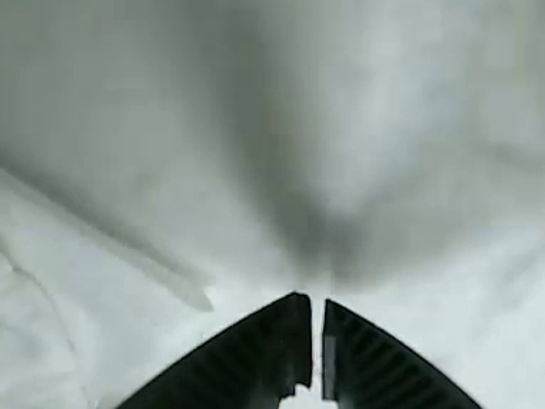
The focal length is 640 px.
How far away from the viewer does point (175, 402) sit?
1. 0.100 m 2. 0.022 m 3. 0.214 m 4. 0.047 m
1
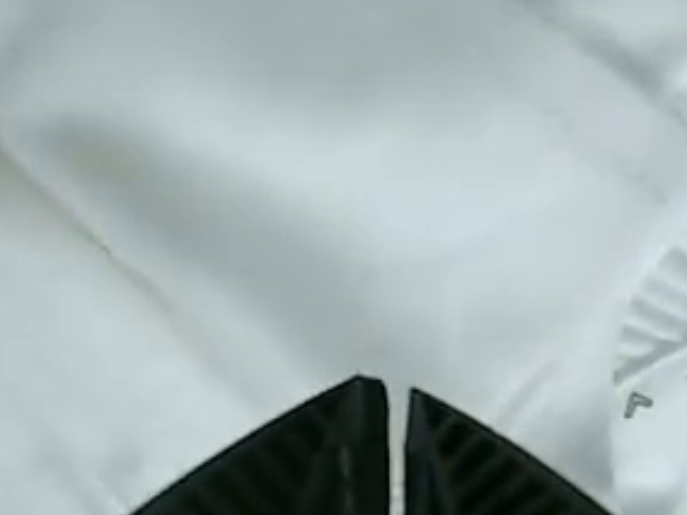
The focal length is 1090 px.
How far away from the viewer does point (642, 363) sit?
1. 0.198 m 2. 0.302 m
1
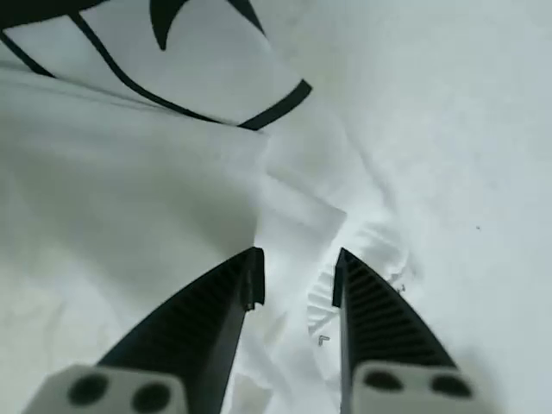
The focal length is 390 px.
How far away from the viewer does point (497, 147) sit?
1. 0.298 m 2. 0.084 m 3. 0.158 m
3
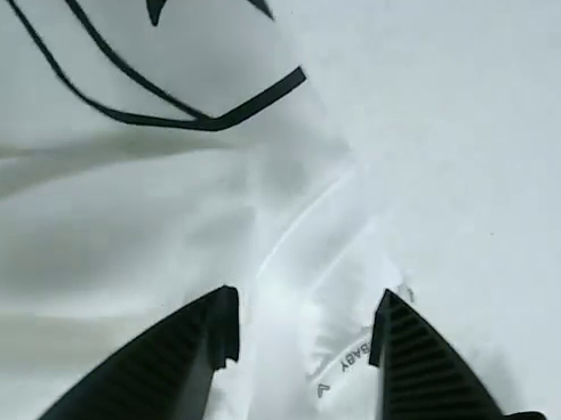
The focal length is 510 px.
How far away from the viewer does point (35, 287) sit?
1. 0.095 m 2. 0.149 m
2
